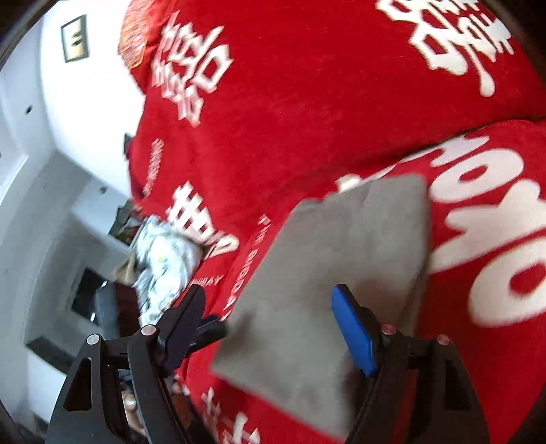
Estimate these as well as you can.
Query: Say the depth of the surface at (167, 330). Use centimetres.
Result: 7.3
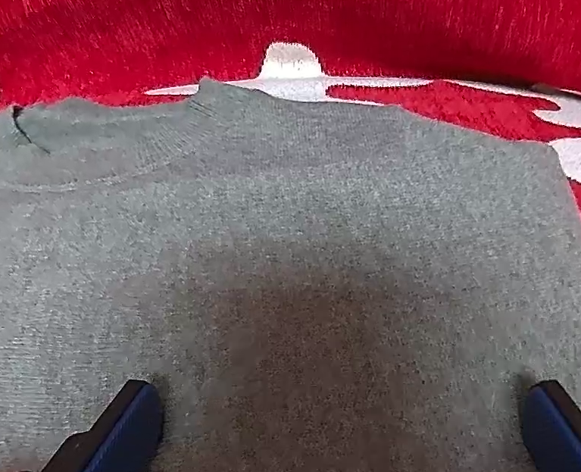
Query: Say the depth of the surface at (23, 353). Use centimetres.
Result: 13.4
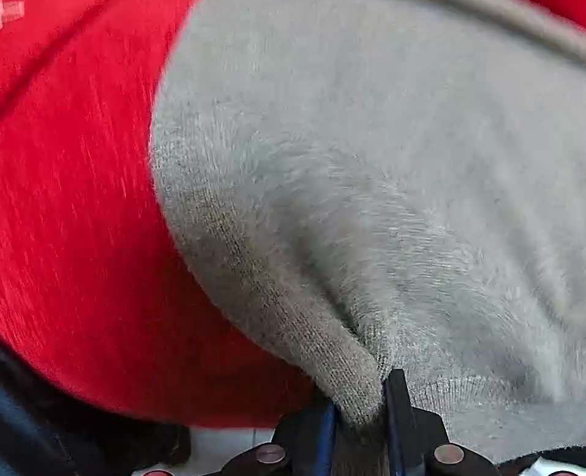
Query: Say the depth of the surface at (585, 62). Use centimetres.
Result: 23.6
